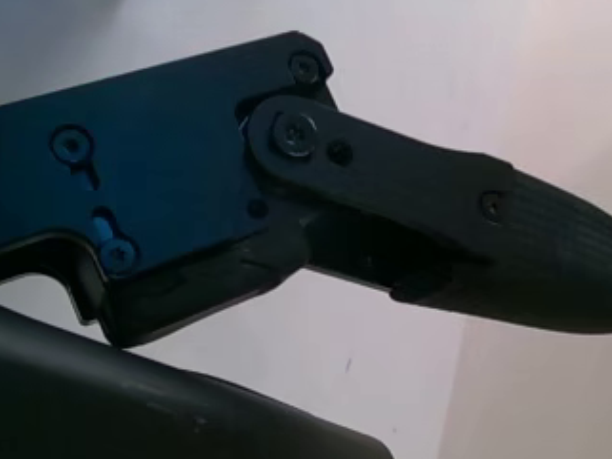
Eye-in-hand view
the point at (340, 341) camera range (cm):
39.3
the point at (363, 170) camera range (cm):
8.3
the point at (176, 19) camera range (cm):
28.2
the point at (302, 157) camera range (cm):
8.2
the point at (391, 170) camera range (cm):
8.5
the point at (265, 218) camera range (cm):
8.1
